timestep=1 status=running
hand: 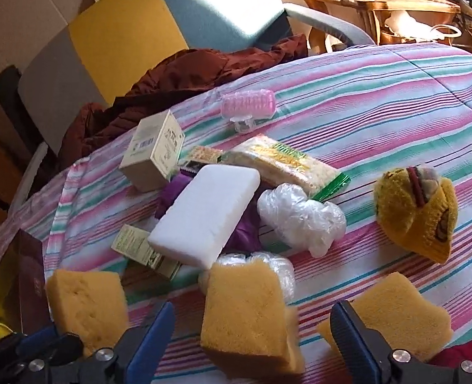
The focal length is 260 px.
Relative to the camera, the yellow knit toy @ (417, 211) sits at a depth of 5.6 in.
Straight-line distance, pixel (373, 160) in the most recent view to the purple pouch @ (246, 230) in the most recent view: 5.8 in.
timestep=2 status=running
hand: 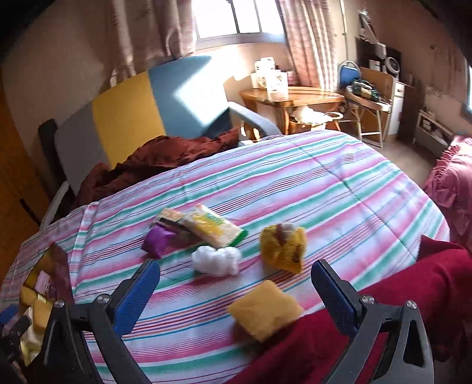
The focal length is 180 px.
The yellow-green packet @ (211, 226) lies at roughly 11.5 in from the camera.
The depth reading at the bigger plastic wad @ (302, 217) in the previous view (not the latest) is 6.9 in.
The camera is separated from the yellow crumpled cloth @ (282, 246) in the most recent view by 9.0 in.
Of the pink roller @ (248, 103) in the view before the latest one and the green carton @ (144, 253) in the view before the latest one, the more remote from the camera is the pink roller.
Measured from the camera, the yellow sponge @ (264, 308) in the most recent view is 6.9 in away.
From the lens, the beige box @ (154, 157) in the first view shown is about 11.1 in away.
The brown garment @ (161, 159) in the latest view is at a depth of 22.5 in.
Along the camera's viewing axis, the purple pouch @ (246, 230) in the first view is 8.0 in out.
